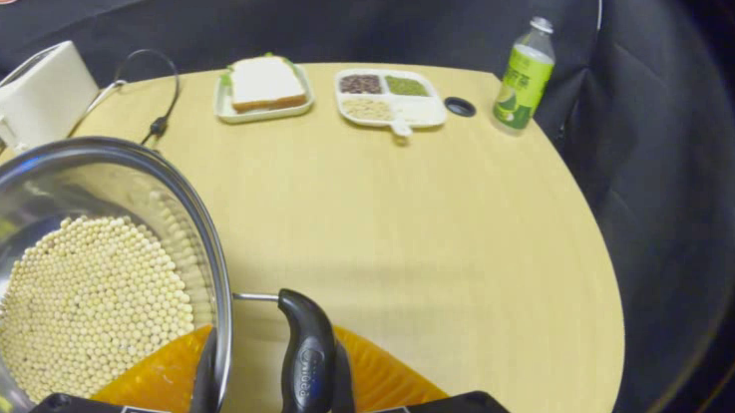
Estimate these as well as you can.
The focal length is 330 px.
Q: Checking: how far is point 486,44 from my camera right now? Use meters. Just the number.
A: 0.678
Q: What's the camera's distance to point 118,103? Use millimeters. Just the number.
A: 450
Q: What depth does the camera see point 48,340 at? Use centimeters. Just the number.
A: 12.1
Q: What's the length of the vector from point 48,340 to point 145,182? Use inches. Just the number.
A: 6.2
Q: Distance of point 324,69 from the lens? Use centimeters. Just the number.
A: 54.5
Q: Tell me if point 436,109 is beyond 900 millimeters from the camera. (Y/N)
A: N.
